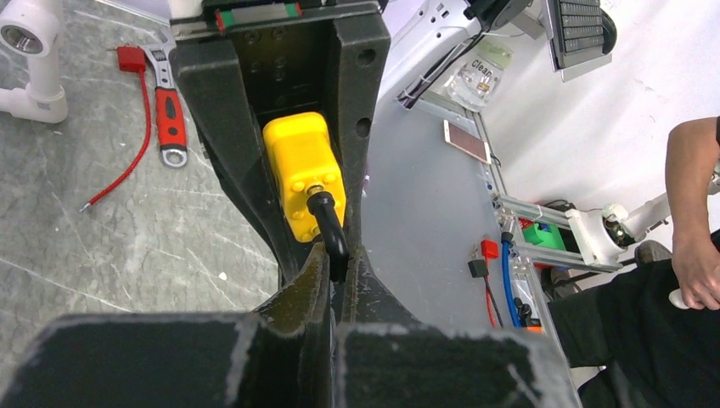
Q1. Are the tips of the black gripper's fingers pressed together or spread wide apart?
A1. Pressed together

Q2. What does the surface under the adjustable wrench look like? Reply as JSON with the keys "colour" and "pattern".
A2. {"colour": "grey", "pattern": "marbled with pale veins"}

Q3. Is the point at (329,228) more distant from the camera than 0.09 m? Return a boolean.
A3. True

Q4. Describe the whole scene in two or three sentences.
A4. A black robot gripper is holding a black lead or stem attached to a yellow part, above a grey workspace. An adjustable wrench with a red and black handle and a red lead lie to the left, while a phone and more red, black and blue leads are to the right. A person in dark clothing is at the right edge, near a white wall and some white robotic equipment.

